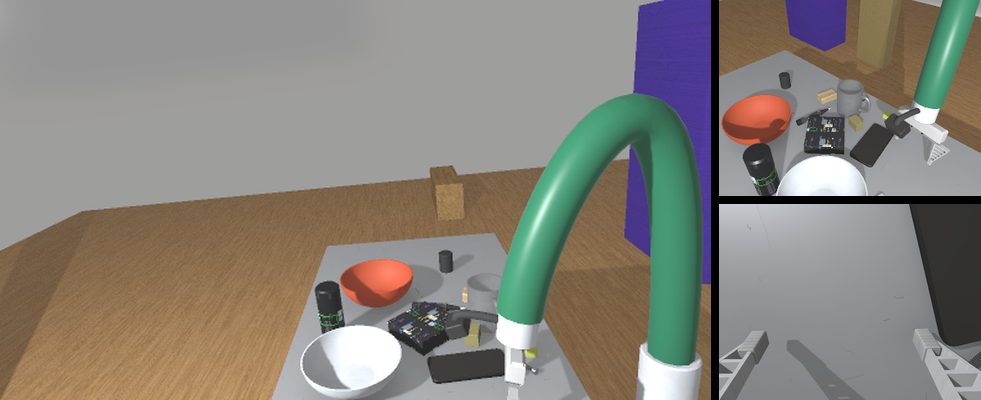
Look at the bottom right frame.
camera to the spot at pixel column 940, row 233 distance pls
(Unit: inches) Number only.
4.2
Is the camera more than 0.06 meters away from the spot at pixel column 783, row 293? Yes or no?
yes
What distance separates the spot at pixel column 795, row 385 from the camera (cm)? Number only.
16.8
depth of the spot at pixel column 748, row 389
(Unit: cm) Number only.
17.4
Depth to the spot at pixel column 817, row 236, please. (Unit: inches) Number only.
4.7
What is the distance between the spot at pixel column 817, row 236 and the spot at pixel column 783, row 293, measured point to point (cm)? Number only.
4.8
